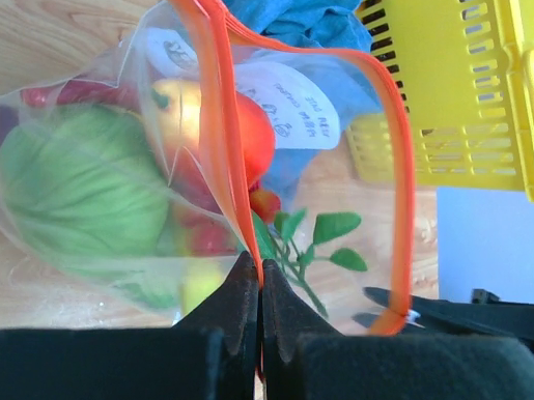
[request] How far are the fingers' ends from the yellow basket @ 481,41?
(A) 350 mm
(B) 199 mm
[reply] A
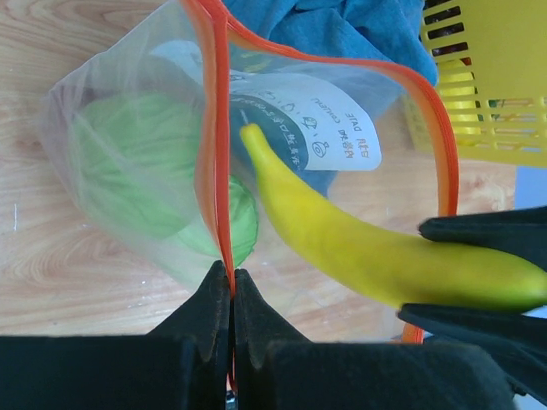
[request] How far are the fingers' ends from the yellow banana @ 397,269?
(A) 40 mm
(B) 77 mm
[reply] B
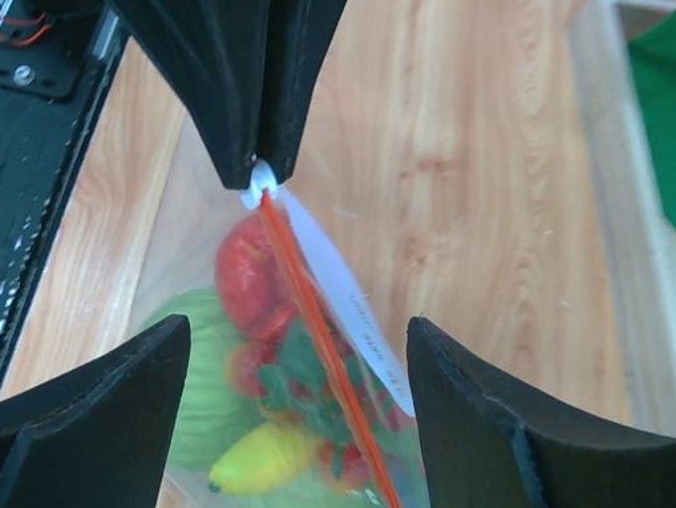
[request] How far are the fingers' ends from the yellow banana @ 279,448?
(A) 102 mm
(B) 60 mm
[reply] A
